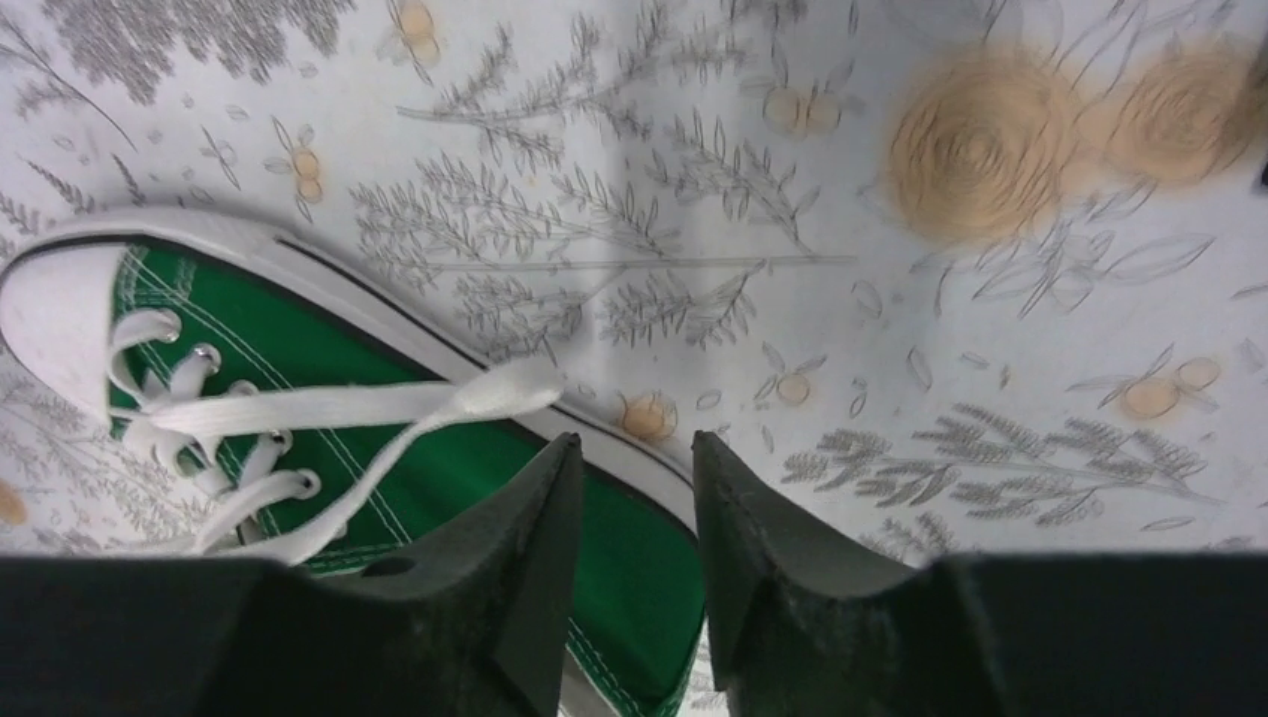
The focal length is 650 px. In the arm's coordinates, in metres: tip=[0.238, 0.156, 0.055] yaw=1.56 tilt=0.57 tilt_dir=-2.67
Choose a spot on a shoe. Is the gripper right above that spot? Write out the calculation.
Shoe: at (217, 339)
Where the gripper would land: (687, 364)
Error right in the image ≈ -0.139 m
Error up in the image ≈ 0.007 m
Image right, in the arm's axes = (cos(yaw), sin(yaw)) = (cos(1.56), sin(1.56)) = (0.011, 1.000)
Image up, in the arm's axes = (-sin(yaw), cos(yaw)) = (-1.000, 0.011)
Move = error right * image right + error up * image up = -0.139 * (0.011, 1.000) + 0.007 * (-1.000, 0.011) = (-0.009, -0.139) m
Target = tip + move = (0.238, 0.156) + (-0.009, -0.139) = (0.229, 0.017) m
Length of the move = sqrt((-0.009)^2 + (-0.139)^2) = 0.139 m
Lined up (within 0.02 m)? 0.139 >= 0.02, so no
